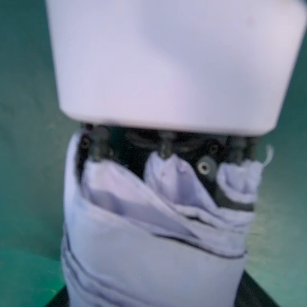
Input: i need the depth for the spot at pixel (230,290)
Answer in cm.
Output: approx. 5.7 cm
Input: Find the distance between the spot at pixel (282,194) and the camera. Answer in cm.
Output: approx. 7.2 cm
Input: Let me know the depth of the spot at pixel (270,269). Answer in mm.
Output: approx. 91 mm
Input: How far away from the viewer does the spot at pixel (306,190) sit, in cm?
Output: approx. 7.0 cm
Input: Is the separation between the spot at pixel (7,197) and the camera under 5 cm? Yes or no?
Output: no
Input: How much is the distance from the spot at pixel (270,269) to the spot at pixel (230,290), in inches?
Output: approx. 2.1 in
